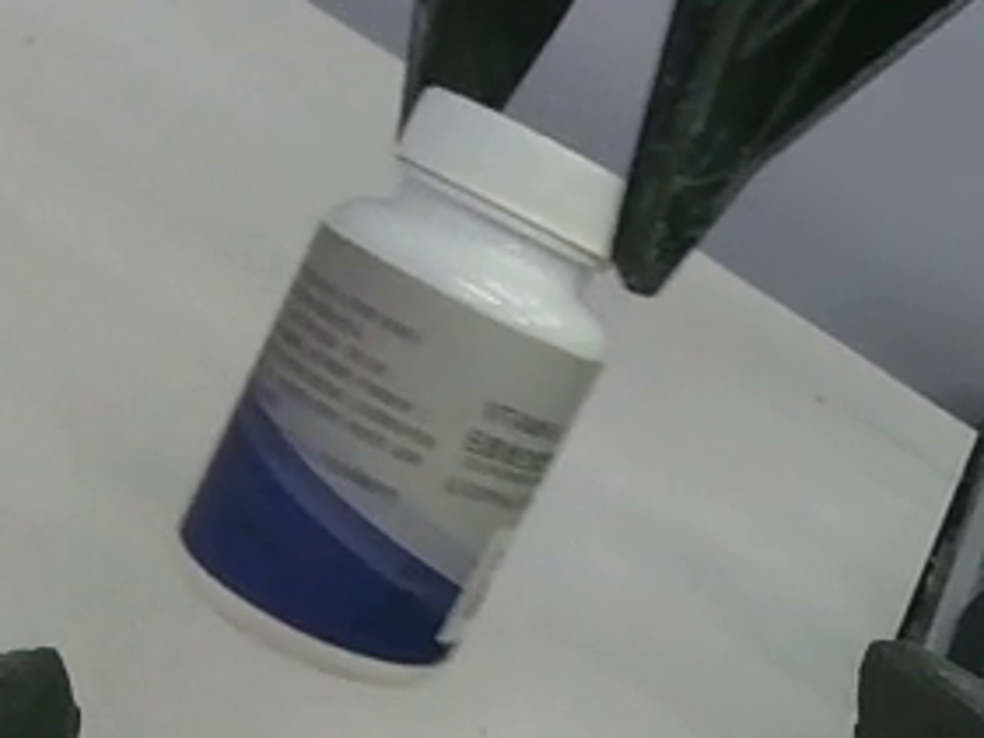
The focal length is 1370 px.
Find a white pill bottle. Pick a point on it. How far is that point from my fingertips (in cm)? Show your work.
Where the fingertips would meet: pixel (458, 674), depth ≈ 14.9 cm
White pill bottle: pixel (432, 358), depth ≈ 19.6 cm
Ahead = object depth − fingertip depth = 19.6 − 14.9 = 4.7 cm
Right of the fingertips ≈ -0.4 cm
Down from the fingertips ≈ -3.9 cm
Distance = √(ahead² + right² + down²) = √(4.7² + (-0.4)² + (-3.9)²) = 6.1 cm
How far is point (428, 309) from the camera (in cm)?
19.5
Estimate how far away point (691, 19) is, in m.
0.192
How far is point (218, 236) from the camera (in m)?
0.555
